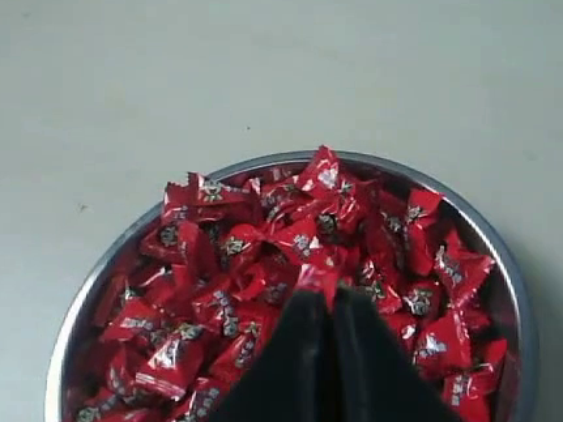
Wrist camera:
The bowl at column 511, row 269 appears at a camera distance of 31 cm.
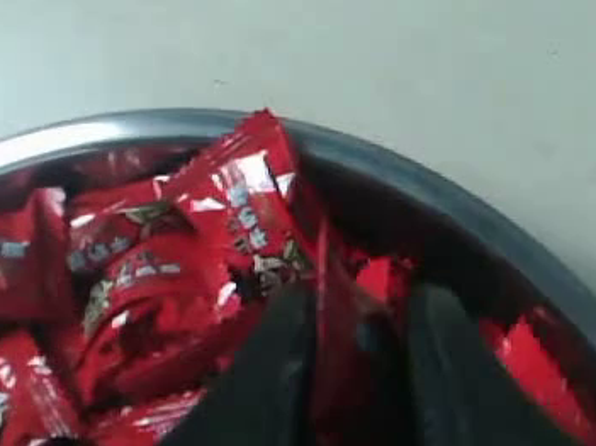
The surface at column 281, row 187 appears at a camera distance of 17 cm.
